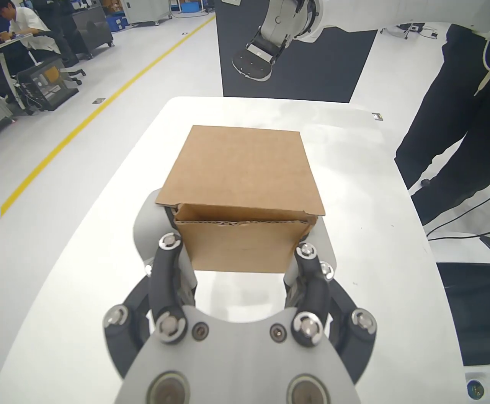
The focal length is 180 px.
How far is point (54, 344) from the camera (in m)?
0.219
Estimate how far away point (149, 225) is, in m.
0.090
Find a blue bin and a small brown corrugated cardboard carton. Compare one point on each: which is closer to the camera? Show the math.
Blue bin: at (188, 7), depth ≈ 479.2 cm
Small brown corrugated cardboard carton: at (240, 191), depth ≈ 9.6 cm
Comparison: 9.6 < 479.2
Answer: small brown corrugated cardboard carton
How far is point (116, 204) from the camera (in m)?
0.344
